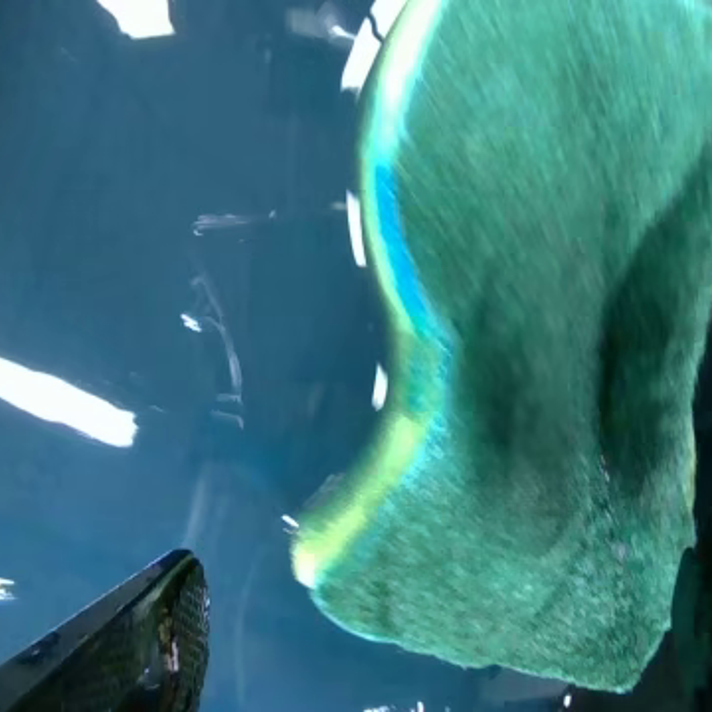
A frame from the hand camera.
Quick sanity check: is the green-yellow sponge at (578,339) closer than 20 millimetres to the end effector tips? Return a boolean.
false
